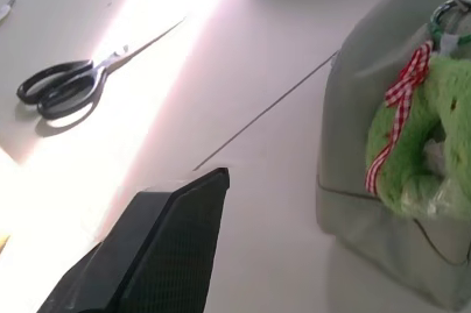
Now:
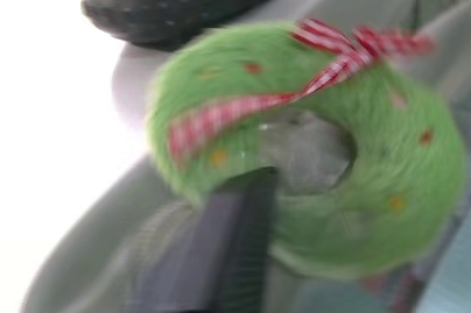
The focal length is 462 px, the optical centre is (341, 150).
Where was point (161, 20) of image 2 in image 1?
out of view
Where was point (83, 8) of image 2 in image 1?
out of view
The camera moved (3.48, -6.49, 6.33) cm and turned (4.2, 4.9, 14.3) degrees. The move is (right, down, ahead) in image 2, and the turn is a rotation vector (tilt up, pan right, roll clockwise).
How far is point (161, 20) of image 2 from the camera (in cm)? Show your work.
Match in image 1: out of view, so can't triangulate
Estimated depth ~ 41.4 cm
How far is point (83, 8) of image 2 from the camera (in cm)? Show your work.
Match in image 1: out of view, so can't triangulate
Estimated depth ~ 42.0 cm
